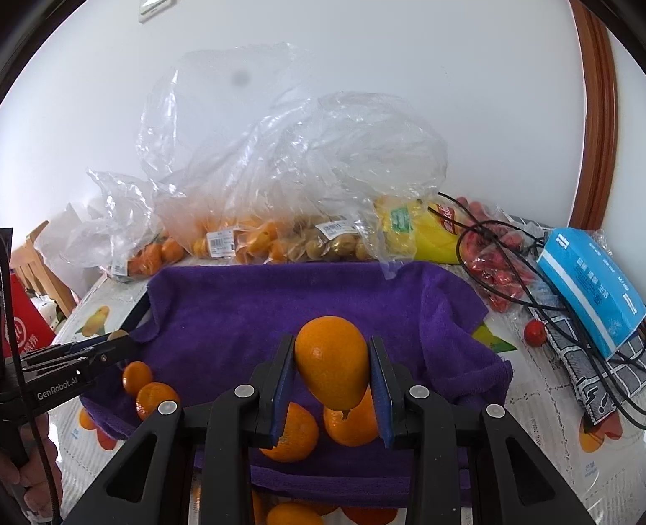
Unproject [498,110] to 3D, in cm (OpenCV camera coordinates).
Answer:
(26.9, -24.4, 28.3)

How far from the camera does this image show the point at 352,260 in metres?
0.31

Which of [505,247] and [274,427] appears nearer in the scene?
[274,427]

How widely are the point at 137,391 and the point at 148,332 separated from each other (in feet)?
0.28

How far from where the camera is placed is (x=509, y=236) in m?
0.26

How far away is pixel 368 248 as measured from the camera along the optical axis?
0.26 meters

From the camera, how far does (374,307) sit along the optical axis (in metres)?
0.25

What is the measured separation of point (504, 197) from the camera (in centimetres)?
36.2

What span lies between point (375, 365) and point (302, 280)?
0.19 metres

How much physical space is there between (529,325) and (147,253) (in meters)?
0.51

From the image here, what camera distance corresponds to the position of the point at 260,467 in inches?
4.34

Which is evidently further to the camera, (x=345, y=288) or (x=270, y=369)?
(x=345, y=288)

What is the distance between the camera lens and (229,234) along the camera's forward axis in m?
0.34

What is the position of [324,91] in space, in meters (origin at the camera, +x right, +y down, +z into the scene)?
(0.000, -0.248, 0.315)

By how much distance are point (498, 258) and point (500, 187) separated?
0.20 metres

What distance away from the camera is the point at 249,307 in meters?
0.27

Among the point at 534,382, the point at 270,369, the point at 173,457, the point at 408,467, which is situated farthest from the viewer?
the point at 534,382

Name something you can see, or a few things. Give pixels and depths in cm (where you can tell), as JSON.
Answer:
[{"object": "purple towel", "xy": [285, 302], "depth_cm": 27.0}, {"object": "orange pear-shaped citrus fruit", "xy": [332, 361], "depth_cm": 9.7}, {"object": "blue tissue pack", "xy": [591, 285]}]
